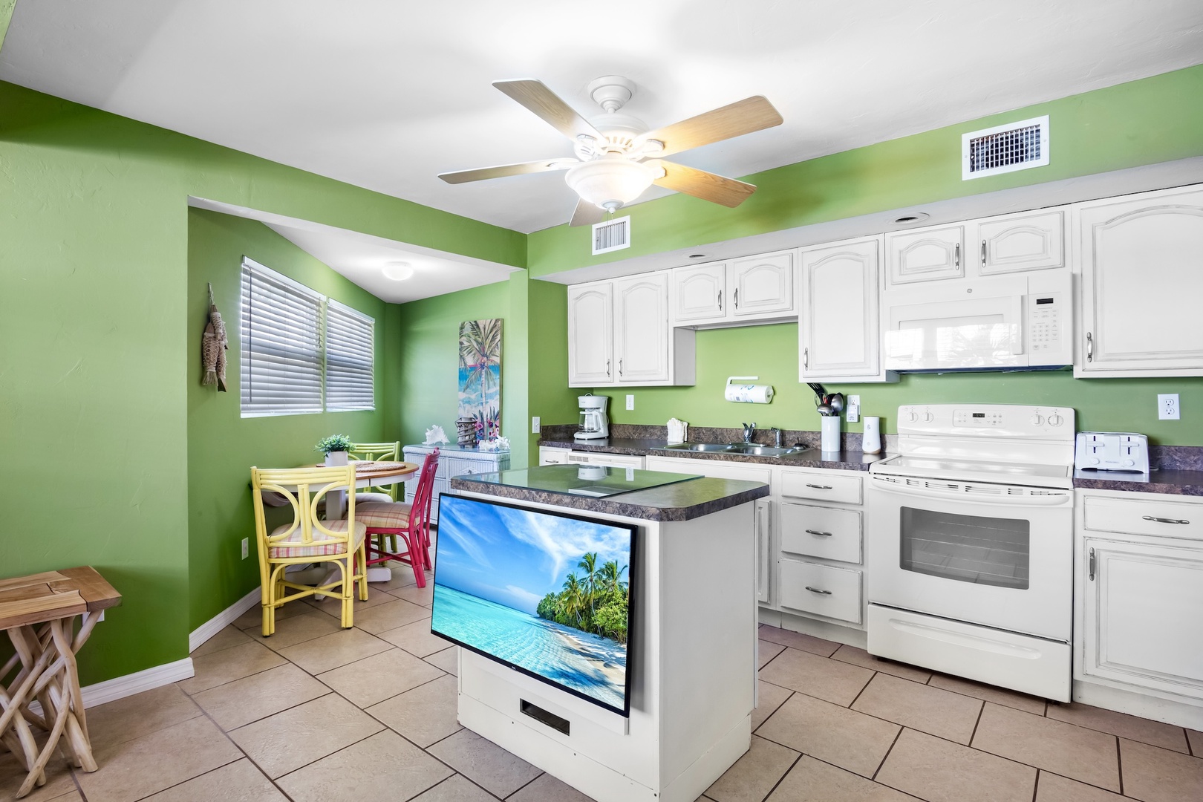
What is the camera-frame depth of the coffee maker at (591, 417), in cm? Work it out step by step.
Opposite edges: (589, 394), (589, 439)
Real span parallel to the image plane ≈ 34.9 cm
Span in pixels = 439 - 394 = 45 px
Focal length ≈ 600 px
Depth = focal length * real span / span in pixels = 600 * 34.9 / 45 = 465.3 cm
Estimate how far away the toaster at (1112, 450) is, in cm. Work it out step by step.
Opposite edges: (1075, 450), (1148, 454)
Real span parallel to the image plane ≈ 32.7 cm
Span in pixels = sqrt((1148 - 1075)^2 + (454 - 450)^2) = 73 px
Depth = focal length * real span / span in pixels = 600 * 32.7 / 73 = 268.8 cm
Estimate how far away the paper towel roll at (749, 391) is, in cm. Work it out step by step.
Opposite edges: (725, 388), (774, 390)
Real span parallel to the image plane ≈ 32.4 cm
Span in pixels = sqrt((774 - 725)^2 + (390 - 388)^2) = 49 px
Depth = focal length * real span / span in pixels = 600 * 32.4 / 49 = 396.7 cm
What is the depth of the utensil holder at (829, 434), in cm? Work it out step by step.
Opposite edges: (830, 416), (830, 452)
Real span parallel to the image plane ≈ 21.3 cm
Span in pixels = 452 - 416 = 36 px
Depth = focal length * real span / span in pixels = 600 * 21.3 / 36 = 355.0 cm
